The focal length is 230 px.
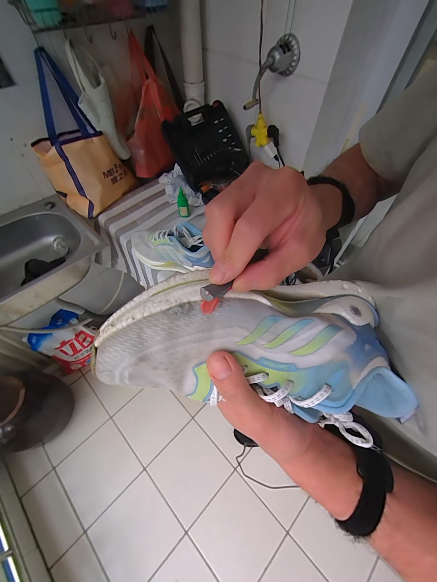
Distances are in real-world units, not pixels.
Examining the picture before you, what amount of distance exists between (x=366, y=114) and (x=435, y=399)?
3.369ft

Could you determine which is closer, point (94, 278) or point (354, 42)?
point (354, 42)

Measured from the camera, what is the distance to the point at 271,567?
3.102ft

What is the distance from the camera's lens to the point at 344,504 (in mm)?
195

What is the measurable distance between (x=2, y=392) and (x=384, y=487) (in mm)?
1244

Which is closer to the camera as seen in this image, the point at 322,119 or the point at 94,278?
the point at 322,119

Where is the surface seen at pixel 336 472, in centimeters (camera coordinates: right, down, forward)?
(10.1, 15.6, 20.1)

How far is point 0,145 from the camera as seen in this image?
2.315 ft

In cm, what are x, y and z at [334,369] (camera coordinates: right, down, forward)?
(9.4, 6.4, 19.0)

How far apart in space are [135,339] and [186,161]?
0.922 meters

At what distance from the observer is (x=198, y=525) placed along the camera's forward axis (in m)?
1.014

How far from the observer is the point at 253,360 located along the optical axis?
200 millimetres

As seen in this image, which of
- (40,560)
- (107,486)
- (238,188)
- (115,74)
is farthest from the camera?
(107,486)

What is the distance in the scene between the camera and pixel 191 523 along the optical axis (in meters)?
1.011

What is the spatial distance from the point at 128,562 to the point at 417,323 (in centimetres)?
164.3

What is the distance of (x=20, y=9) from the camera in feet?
1.785

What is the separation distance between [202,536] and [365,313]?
1287 millimetres

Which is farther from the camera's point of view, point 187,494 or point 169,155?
point 187,494

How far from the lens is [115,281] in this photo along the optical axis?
1.328m

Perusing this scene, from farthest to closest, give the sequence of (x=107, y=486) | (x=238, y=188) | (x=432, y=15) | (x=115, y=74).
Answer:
(x=107, y=486), (x=115, y=74), (x=432, y=15), (x=238, y=188)

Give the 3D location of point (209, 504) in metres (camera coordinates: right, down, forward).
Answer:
(-0.041, 0.961, 1.054)

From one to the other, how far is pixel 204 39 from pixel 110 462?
6.224 ft

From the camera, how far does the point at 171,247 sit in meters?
0.634
